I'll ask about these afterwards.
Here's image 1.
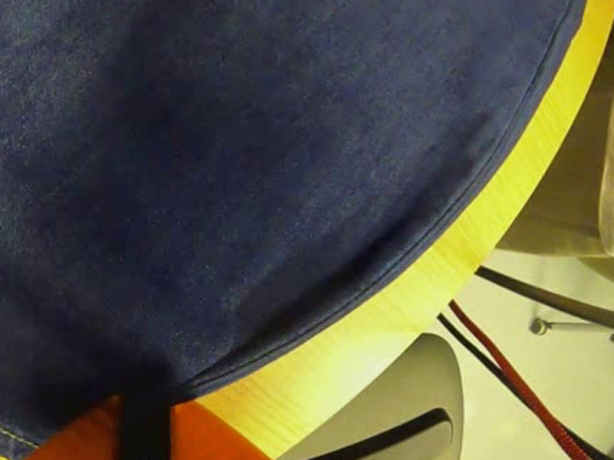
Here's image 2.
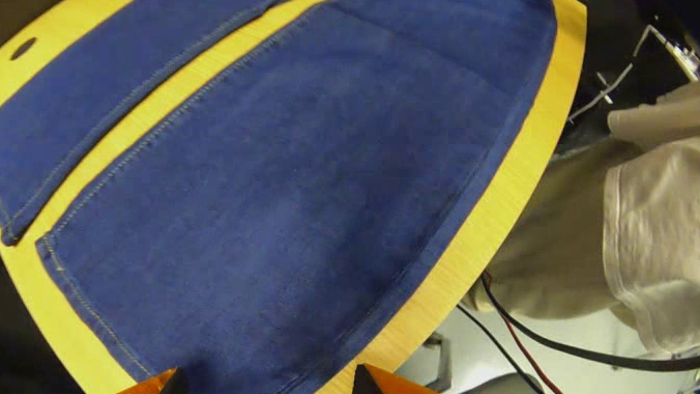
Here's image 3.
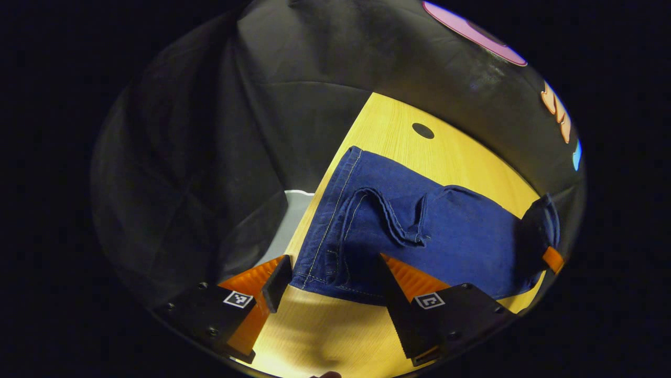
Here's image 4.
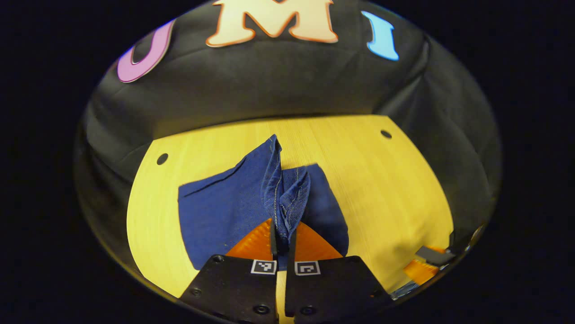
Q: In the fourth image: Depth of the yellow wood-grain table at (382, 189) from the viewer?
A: The camera is 11.4 inches from the yellow wood-grain table at (382, 189).
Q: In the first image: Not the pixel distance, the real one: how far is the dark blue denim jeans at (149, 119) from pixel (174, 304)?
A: 2.5 inches
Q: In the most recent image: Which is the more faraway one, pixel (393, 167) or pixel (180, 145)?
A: Pixel (180, 145), by depth.
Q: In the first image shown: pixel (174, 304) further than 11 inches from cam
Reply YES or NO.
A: NO
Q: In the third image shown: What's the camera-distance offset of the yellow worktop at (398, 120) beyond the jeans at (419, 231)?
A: 5.8 inches more distance.
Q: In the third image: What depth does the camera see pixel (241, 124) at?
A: 16.5 inches or so.
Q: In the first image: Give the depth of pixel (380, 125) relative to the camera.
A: About 6.1 inches from the camera.
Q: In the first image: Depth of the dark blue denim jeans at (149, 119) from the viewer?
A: I'd estimate 4.9 inches.
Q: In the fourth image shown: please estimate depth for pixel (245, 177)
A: Maybe 10.9 inches.
